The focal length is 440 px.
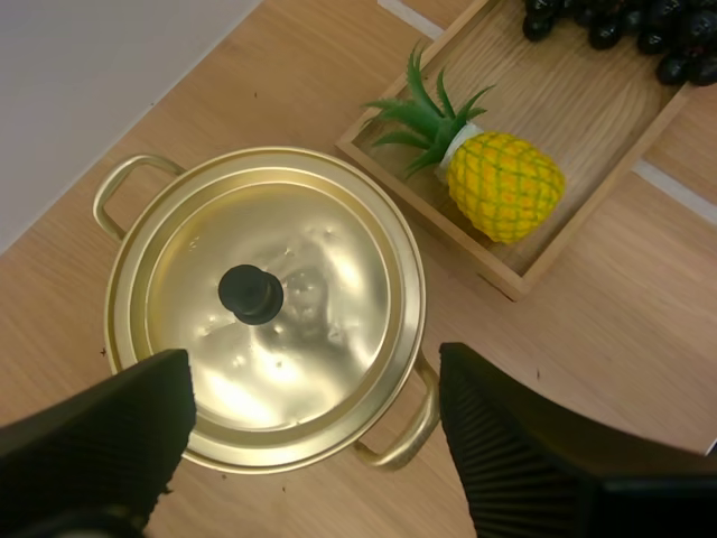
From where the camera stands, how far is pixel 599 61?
31.5 centimetres

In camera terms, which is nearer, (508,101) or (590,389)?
(590,389)

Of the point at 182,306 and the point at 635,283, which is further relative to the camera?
the point at 635,283

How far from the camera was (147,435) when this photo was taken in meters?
0.096

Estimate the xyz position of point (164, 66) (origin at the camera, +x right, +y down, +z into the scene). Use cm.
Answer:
(-15.5, -15.4, 33.0)

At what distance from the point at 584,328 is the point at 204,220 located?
245 mm

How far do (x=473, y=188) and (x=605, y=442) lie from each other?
199 millimetres

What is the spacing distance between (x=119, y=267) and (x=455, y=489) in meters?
0.235

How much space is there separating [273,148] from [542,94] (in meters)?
0.201

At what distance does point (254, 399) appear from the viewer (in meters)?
0.217

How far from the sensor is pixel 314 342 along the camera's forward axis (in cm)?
21.9

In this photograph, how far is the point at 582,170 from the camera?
0.298m

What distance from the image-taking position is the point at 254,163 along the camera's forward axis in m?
0.242

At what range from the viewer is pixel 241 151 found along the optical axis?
0.242 metres

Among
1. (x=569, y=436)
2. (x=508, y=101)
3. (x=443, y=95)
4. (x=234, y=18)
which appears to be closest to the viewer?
(x=569, y=436)

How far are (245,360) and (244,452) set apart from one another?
0.045 meters

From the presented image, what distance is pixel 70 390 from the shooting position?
297 millimetres

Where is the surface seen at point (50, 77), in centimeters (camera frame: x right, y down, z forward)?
(-19.8, -11.9, 27.1)

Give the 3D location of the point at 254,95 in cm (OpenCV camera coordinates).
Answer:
(-8.8, -13.5, 34.0)

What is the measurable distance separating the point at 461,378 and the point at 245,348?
0.142 meters

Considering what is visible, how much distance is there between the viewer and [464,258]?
0.958 feet

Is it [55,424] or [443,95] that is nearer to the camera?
[55,424]

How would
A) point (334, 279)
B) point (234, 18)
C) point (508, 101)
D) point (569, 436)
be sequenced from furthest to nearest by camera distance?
point (234, 18)
point (508, 101)
point (334, 279)
point (569, 436)
